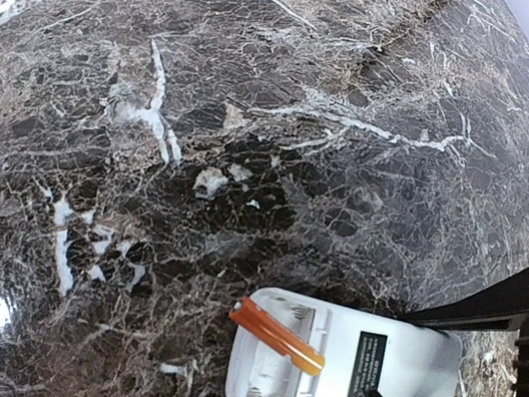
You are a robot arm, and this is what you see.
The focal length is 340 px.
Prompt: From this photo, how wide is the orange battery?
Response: 1.0 cm

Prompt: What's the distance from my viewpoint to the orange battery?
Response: 12.3 cm

